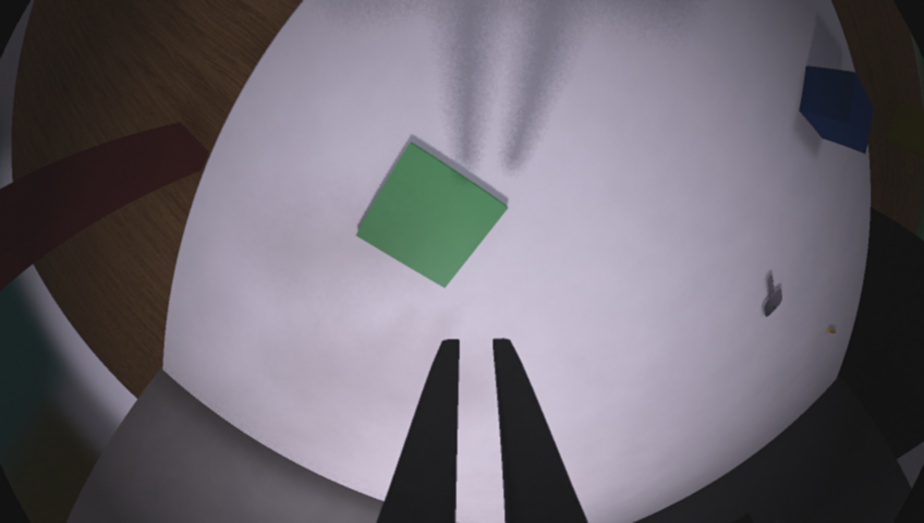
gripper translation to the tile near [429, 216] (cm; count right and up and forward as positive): [-2, 3, 5]
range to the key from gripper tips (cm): 24
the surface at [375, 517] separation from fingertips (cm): 41
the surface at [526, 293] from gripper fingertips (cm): 6
